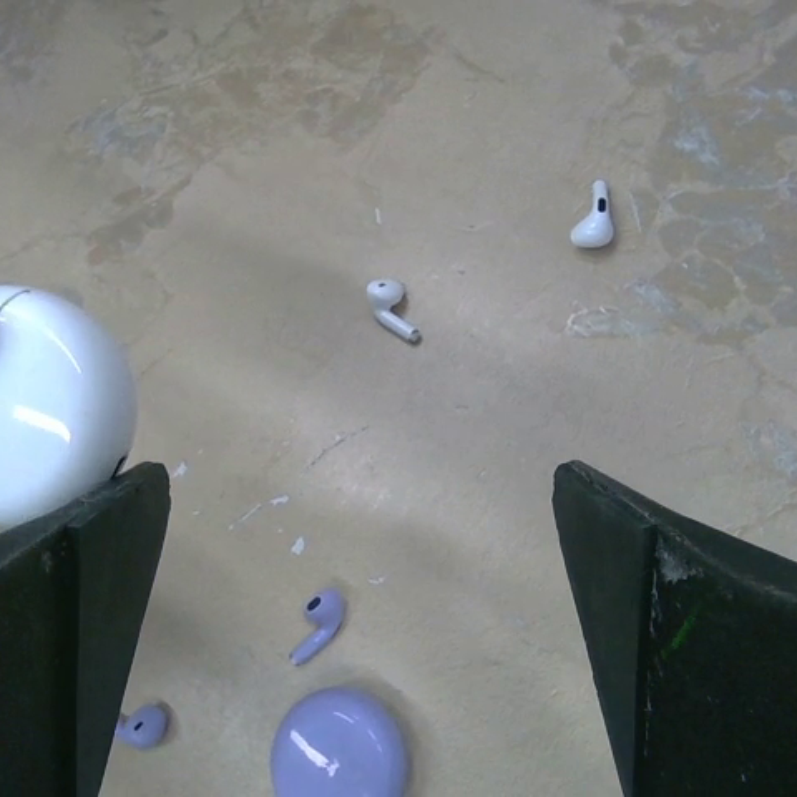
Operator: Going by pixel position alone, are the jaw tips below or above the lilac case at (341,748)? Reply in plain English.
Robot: In the image, the jaw tips are above the lilac case at (341,748).
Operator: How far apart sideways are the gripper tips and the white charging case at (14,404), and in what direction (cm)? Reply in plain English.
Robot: 6.5cm left to line up with the white charging case at (14,404).
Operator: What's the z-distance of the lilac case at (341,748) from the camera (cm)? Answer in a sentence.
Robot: It's 22.6cm away.
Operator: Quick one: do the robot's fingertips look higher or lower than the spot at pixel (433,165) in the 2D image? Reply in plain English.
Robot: The robot's fingertips are lower in the 2D image.
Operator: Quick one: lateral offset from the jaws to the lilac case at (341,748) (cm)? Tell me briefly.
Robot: 0.7cm left, approximately.
